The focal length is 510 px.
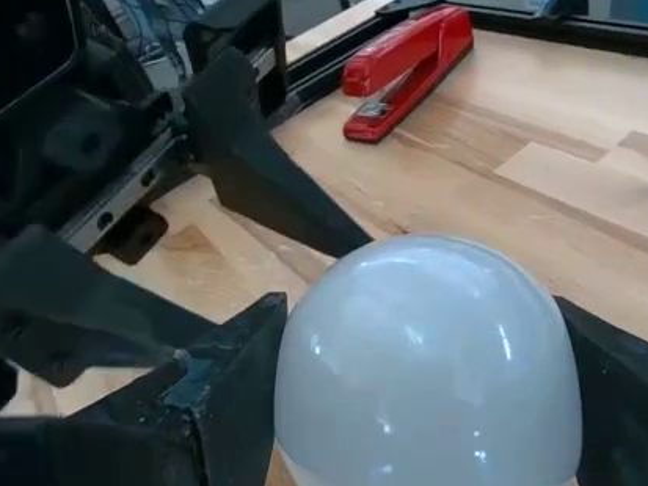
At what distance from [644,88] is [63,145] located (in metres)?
0.325

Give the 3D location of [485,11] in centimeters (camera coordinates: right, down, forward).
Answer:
(13.6, -19.4, 41.1)

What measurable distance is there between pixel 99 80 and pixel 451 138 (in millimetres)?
224

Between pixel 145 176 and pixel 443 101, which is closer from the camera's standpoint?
pixel 145 176

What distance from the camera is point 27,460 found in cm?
3.7

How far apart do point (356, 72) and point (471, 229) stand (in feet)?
0.531

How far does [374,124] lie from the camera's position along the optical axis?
0.347 m

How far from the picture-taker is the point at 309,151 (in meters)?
0.360

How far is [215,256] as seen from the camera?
310 mm

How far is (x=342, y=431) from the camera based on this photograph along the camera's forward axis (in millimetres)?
79

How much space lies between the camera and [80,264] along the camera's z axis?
0.460 ft

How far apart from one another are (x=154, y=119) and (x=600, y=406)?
146mm

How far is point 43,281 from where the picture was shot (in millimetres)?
135

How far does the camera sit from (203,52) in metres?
0.166

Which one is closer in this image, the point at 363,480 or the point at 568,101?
the point at 363,480

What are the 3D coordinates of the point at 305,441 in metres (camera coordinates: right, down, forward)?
(-0.003, 0.032, 0.083)

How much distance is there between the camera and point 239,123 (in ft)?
0.530

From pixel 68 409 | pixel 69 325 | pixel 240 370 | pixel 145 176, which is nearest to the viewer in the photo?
pixel 240 370

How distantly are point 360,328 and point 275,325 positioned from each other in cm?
1.8

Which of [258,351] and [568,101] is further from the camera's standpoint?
[568,101]

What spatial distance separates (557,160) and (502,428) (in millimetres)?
247

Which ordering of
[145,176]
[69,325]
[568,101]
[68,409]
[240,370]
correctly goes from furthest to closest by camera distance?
[568,101], [68,409], [145,176], [69,325], [240,370]

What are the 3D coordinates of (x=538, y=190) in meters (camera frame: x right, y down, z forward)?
(0.119, -0.029, 0.271)
